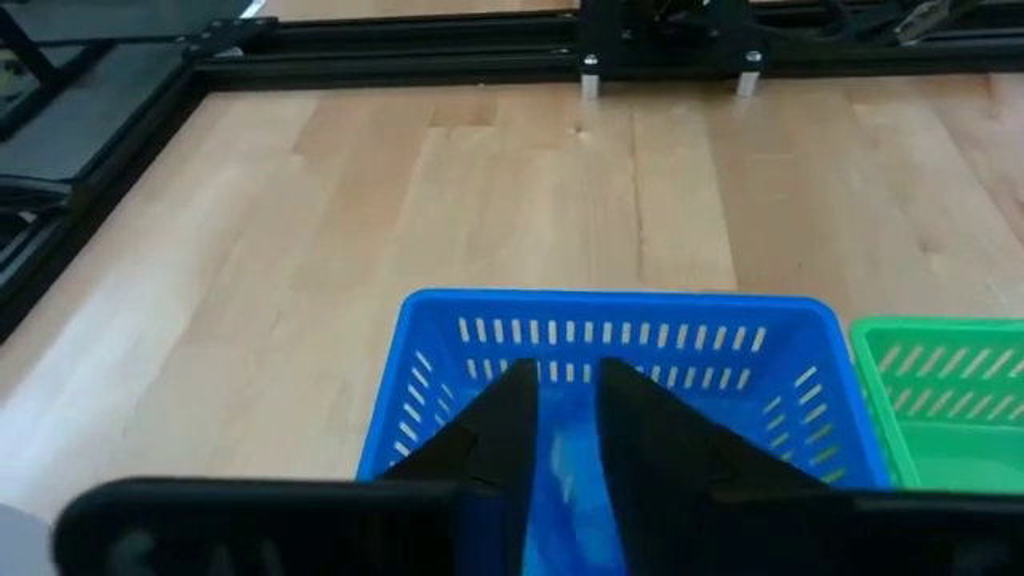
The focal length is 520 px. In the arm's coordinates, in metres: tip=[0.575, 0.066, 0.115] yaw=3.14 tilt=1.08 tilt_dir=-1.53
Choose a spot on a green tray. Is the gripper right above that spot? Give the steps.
Green tray: at (940, 365)
Going straight down, the gripper lands at: (570, 536)
Error right in the image ≈ 0.134 m
Error up in the image ≈ 0.043 m
Image right, in the arm's axes = (cos(yaw), sin(yaw)) = (cos(3.14), sin(3.14)) = (-1.000, 0.002)
Image up, in the arm's axes = (-sin(yaw), cos(yaw)) = (-0.002, -1.000)
Move = error right · image right + error up · image up = 0.134 · (-1.000, 0.002) + 0.043 · (-0.002, -1.000) = (-0.134, -0.043) m
Target = tip + move = (0.575, 0.066) + (-0.134, -0.043) = (0.441, 0.023) m
Distance to move = √((-0.134)² + (-0.043)²) = 0.141 m
Lined up (within 0.02 m)? 0.141 ≥ 0.02, so no
